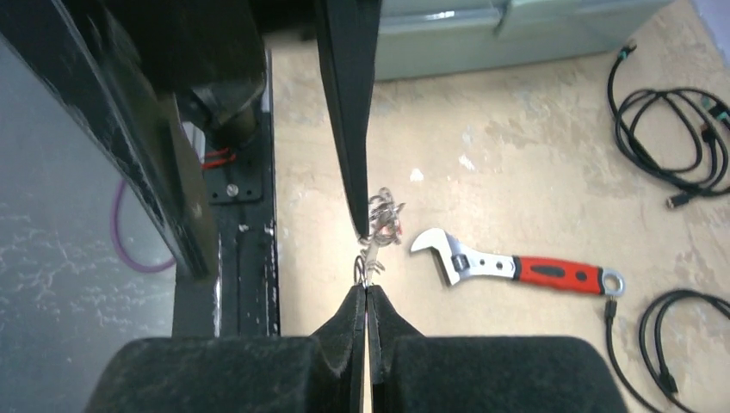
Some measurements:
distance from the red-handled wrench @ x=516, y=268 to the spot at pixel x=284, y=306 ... 10.6 in
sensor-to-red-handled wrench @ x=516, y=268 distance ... 17.0 in
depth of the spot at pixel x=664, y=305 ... 17.0 in
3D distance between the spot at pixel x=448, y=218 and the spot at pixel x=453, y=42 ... 8.7 in
